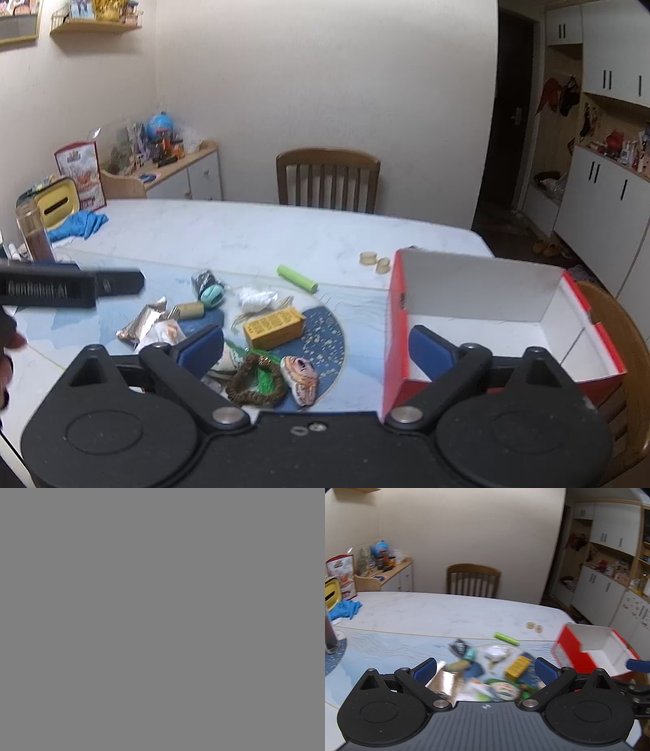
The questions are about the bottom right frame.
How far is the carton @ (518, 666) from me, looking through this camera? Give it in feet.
about 1 foot
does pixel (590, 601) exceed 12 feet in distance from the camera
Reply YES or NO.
NO
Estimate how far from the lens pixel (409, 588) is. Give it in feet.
about 4 feet
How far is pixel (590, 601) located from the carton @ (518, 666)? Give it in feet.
about 8 feet
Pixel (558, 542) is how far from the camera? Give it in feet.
about 9 feet
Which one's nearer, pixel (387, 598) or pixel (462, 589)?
pixel (387, 598)
